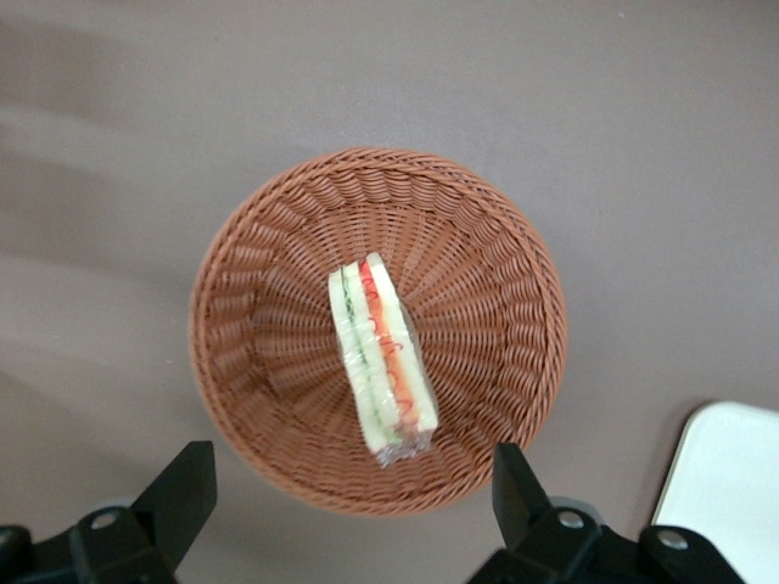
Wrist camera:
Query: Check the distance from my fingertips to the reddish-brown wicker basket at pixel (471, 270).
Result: 259 mm.
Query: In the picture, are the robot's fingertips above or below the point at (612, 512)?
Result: Above.
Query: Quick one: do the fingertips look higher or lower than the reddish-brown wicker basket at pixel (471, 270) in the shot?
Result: Lower.
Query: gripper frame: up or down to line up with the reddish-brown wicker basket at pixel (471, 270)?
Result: Up.
